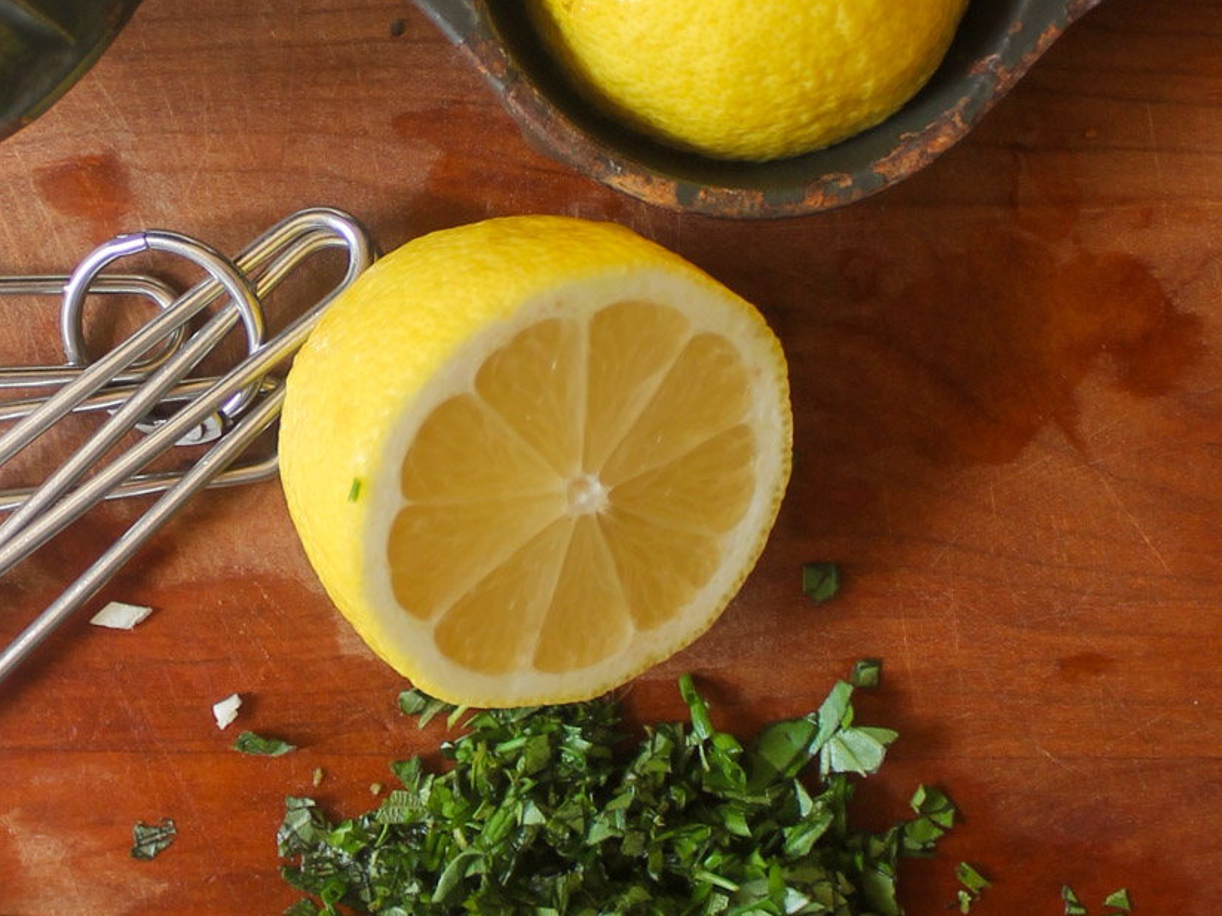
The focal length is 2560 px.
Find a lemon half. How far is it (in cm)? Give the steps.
Position in the image: (533, 458)
Endpoints: (299, 532), (784, 371)
Size in pixels = sqrt((784 - 299)^2 + (532 - 371)^2) = 511 px
True size ≈ 6.7 cm
Distance = focal length * true size / size in pixels = 2560 * 6.7 / 511 = 33.6 cm
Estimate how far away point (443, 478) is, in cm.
33.3
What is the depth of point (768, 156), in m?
0.334
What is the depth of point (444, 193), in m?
0.372
